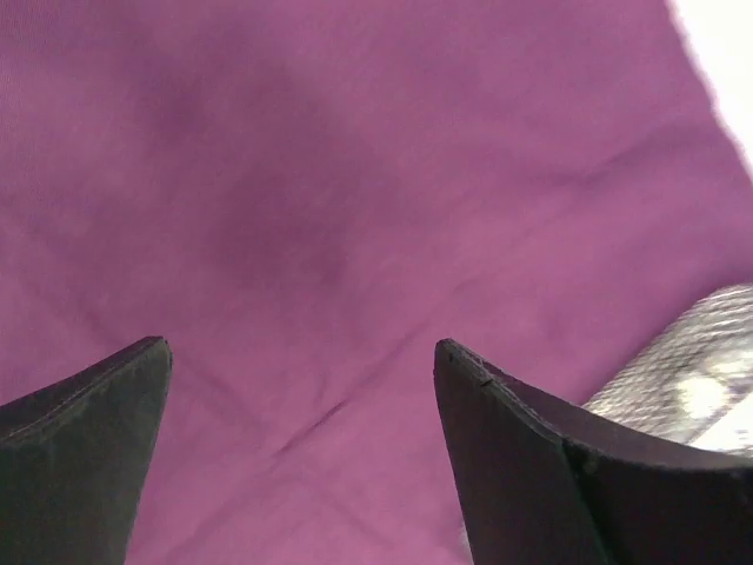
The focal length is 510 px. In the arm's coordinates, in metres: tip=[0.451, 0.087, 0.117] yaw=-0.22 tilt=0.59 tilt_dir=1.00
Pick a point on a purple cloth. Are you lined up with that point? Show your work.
Purple cloth: at (307, 185)
Going straight down, the gripper lands at: (261, 259)
Error right in the picture ≈ 0.021 m
Error up in the picture ≈ 0.033 m
Picture right, in the arm's axes = (cos(yaw), sin(yaw)) = (cos(-0.22), sin(-0.22)) = (0.976, -0.218)
Picture up, in the arm's axes = (-sin(yaw), cos(yaw)) = (0.218, 0.976)
Move = error right × picture right + error up × picture up = 0.021 × (0.976, -0.218) + 0.033 × (0.218, 0.976) = (0.028, 0.028) m
Goal = tip + move = (0.451, 0.087) + (0.028, 0.028) = (0.479, 0.115) m
Length of the move = √(0.028² + 0.028²) = 0.040 m
Lined up (within 0.02 m)? 0.040 ≥ 0.02, so no
